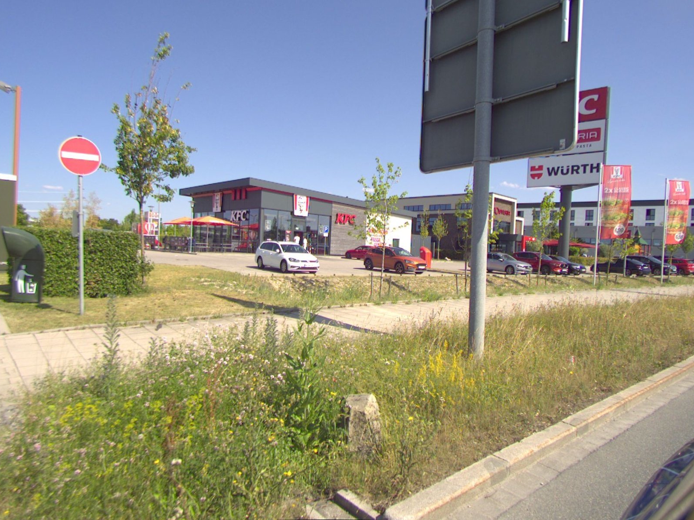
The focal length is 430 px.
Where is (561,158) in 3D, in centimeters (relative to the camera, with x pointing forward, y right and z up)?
(5158, 2514, 1151)

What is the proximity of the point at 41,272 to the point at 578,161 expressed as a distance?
5433cm

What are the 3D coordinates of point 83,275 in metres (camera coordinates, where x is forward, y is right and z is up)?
(9.37, -5.88, -0.33)

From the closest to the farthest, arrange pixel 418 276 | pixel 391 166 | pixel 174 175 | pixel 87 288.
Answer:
pixel 87 288, pixel 174 175, pixel 391 166, pixel 418 276

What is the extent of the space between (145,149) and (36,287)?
400 cm

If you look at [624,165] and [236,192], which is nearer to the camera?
[624,165]

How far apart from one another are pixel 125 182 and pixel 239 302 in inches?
164

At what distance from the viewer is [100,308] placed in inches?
304

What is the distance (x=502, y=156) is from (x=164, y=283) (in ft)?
32.3

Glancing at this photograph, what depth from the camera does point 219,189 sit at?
4262 centimetres

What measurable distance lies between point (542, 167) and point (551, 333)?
5082 centimetres

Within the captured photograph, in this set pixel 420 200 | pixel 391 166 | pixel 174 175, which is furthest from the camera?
pixel 420 200

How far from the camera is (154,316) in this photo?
7005mm

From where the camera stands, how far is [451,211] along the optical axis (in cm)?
6361

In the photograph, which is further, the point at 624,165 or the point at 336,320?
the point at 624,165

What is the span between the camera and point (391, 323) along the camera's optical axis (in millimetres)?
7956

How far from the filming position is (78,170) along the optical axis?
6780mm

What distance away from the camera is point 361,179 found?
16.1 meters

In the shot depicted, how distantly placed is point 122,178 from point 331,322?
6.48m

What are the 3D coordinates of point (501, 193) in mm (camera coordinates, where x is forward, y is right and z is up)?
(63941, 22509, 9442)

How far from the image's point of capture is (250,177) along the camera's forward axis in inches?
1481

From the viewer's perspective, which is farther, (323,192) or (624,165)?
(323,192)

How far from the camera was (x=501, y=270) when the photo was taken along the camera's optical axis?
3394 cm
